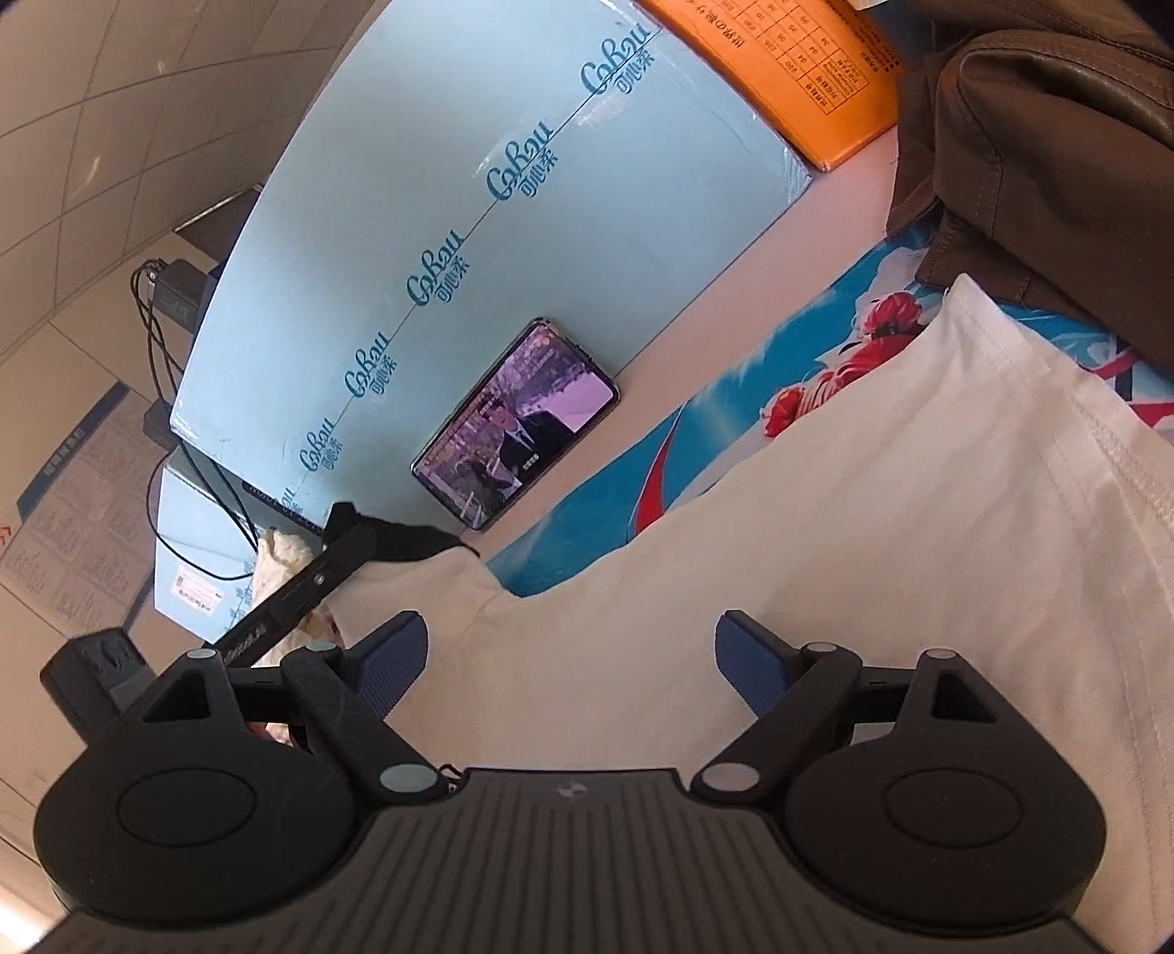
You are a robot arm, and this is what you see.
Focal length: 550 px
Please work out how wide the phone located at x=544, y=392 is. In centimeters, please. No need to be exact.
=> Roughly 8 centimeters.
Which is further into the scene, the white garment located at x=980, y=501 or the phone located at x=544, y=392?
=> The phone.
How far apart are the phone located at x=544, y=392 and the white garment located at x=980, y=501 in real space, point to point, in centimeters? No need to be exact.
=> Roughly 29 centimeters.
